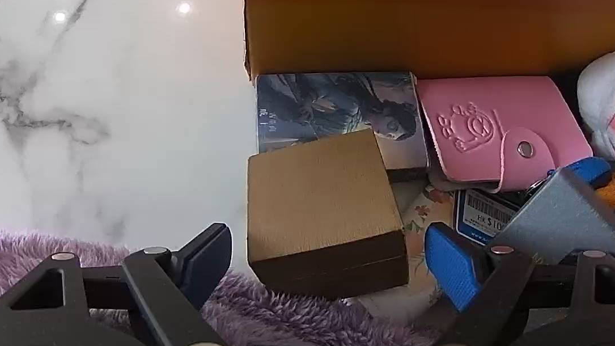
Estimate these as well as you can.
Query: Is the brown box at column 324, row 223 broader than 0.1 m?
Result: no
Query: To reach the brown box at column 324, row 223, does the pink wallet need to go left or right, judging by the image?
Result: left
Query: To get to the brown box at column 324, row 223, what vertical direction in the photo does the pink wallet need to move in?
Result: down
